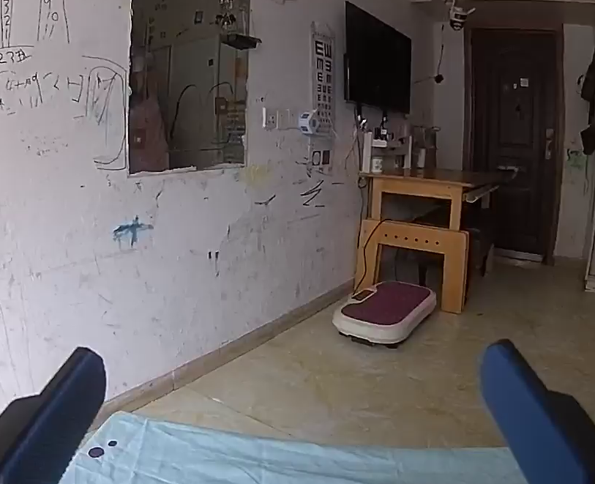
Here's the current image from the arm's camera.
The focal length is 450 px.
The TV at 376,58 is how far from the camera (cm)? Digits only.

244.9

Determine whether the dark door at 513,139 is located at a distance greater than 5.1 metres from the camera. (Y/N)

N.

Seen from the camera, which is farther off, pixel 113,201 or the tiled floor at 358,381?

tiled floor at 358,381

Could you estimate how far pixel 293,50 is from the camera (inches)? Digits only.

73.2

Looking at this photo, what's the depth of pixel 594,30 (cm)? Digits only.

257.7

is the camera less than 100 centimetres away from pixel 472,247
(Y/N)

N.

